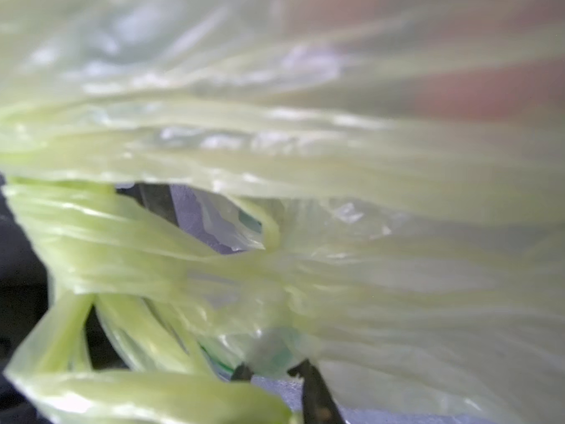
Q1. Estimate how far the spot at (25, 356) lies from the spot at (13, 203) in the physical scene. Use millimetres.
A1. I get 32 millimetres.

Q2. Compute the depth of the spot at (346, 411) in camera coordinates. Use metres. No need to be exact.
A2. About 0.26 metres from the camera.

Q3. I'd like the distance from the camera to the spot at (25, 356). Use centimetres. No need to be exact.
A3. Depth: 6 centimetres.

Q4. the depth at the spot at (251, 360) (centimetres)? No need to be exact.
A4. Somewhere near 11 centimetres.

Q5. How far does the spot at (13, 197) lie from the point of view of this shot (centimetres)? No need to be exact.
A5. I'd estimate 5 centimetres.

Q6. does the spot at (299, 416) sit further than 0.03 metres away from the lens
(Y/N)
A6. Y

